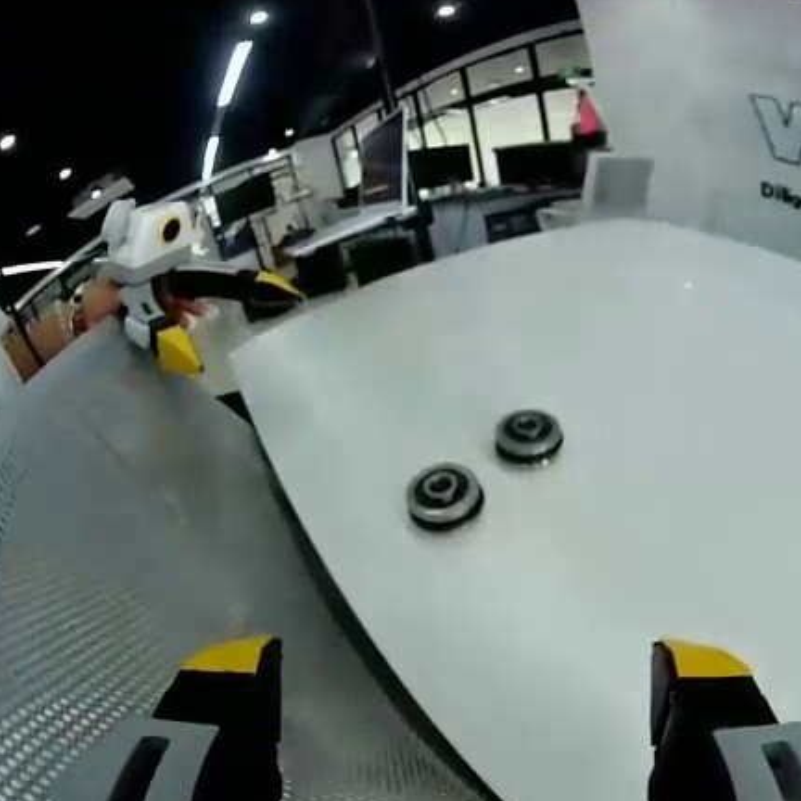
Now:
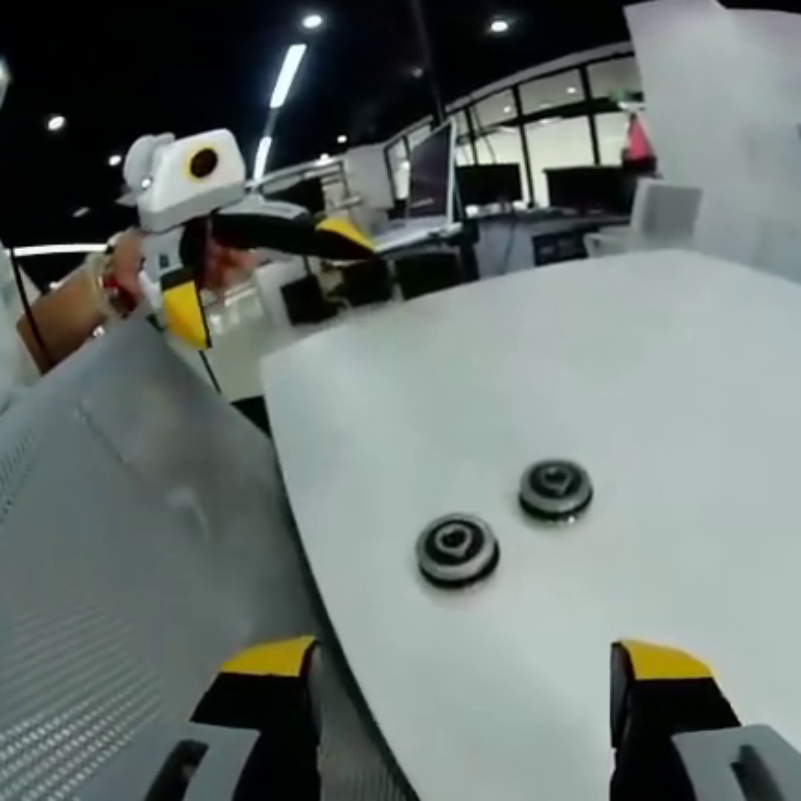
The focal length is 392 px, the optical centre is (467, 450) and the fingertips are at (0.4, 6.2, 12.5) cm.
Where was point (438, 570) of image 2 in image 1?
[427, 513]
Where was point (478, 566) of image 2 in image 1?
[465, 509]
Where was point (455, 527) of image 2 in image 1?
[441, 475]
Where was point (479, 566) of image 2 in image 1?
[465, 508]
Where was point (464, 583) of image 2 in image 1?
[452, 524]
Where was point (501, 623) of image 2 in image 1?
[491, 566]
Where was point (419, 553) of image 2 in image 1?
[409, 500]
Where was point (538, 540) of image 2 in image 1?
[515, 483]
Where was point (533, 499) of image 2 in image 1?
[508, 445]
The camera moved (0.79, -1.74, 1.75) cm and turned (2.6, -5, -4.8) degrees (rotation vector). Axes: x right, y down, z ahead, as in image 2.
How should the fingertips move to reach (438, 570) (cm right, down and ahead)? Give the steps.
Same point in image 1: (427, 513)
Lens distortion: too large to triangulate
Estimated depth ≈ 18.9 cm
Right of the camera ≈ -1.4 cm
Down from the camera ≈ 6.0 cm
Offset = (right, down, depth) − fingertips = (-1.4, 6.0, 18.9) − (0.4, 6.2, 12.5) = (-1.8, -0.2, 6.4) cm
Would closing now pinch that exact spot? no
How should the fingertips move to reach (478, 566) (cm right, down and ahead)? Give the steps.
Same point in image 1: (465, 509)
Lens distortion: too large to triangulate
Estimated depth ≈ 18.8 cm
Right of the camera ≈ 0.6 cm
Down from the camera ≈ 5.8 cm
Offset = (right, down, depth) − fingertips = (0.6, 5.8, 18.8) − (0.4, 6.2, 12.5) = (0.2, -0.4, 6.3) cm
Would closing now pinch that exact spot? no
